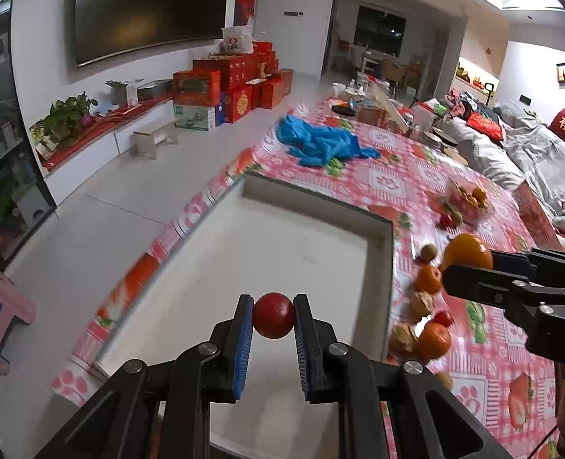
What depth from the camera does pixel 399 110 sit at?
1215 millimetres

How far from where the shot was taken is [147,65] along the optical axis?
144.2 centimetres

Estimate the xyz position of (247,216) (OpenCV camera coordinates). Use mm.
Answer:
(-45, -17, 314)

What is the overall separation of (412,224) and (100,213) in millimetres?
1326

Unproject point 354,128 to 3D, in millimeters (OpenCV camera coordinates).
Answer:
(199, -278, 617)

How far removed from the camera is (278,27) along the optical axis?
3186 millimetres

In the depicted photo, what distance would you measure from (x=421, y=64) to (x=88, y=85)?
556.3cm

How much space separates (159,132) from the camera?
1.432 meters

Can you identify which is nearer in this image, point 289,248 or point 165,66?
point 289,248

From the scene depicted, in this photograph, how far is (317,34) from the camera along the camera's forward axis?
3279 mm

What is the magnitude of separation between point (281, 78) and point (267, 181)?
2576 mm

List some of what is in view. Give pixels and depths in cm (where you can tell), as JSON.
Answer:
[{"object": "red patterned tablecloth", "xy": [491, 384]}, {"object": "small red fruit", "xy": [273, 314], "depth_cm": 10.7}, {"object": "white tray", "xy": [271, 253], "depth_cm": 27.7}]

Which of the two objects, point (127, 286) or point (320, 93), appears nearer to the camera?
point (127, 286)

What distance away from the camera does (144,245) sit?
95.3 cm

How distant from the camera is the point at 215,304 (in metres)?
0.222

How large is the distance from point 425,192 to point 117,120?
64.03 inches

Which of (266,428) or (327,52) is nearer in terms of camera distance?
(266,428)

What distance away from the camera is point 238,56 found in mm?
1787
